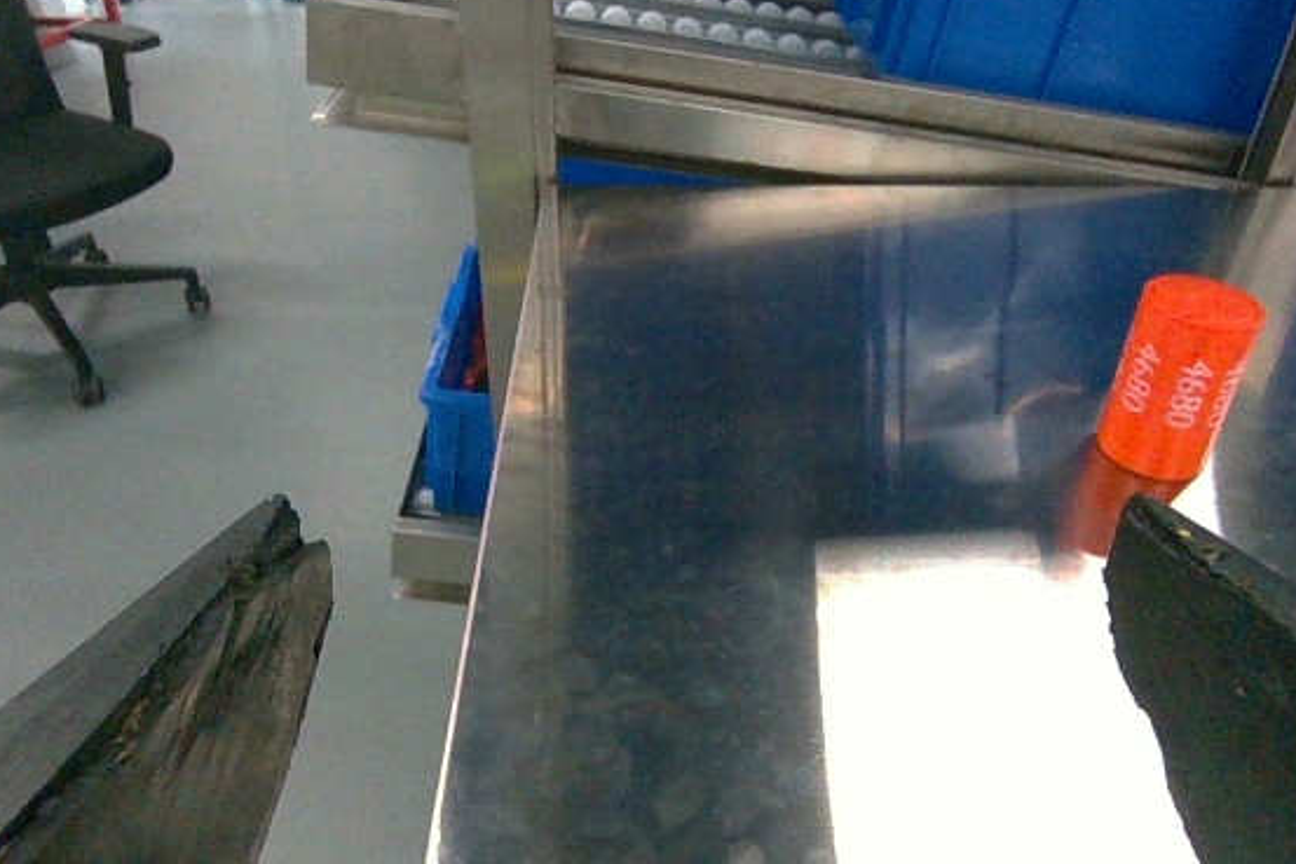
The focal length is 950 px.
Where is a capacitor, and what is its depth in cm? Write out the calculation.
Pixel: (1177, 380)
Endpoints: (1135, 475), (1214, 280)
Size in the image = sqrt((1214 - 1135)**2 + (475 - 280)**2) = 210 px
True size ~ 9.4 cm
Distance = focal length * true size / size in the image = 950 * 9.4 / 210 = 42.5 cm
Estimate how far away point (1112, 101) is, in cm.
80.3
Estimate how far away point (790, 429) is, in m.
0.466
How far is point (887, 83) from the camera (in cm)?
75.4
